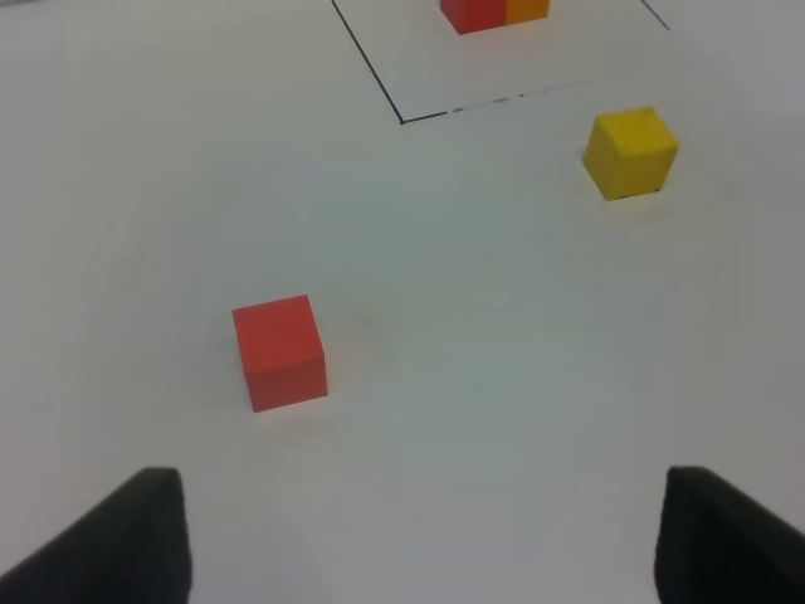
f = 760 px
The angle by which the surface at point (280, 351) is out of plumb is 89°.
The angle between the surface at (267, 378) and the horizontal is 87°.
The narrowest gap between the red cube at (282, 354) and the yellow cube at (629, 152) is 9 in.
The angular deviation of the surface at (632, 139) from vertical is 85°.
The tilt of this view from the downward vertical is 37°.
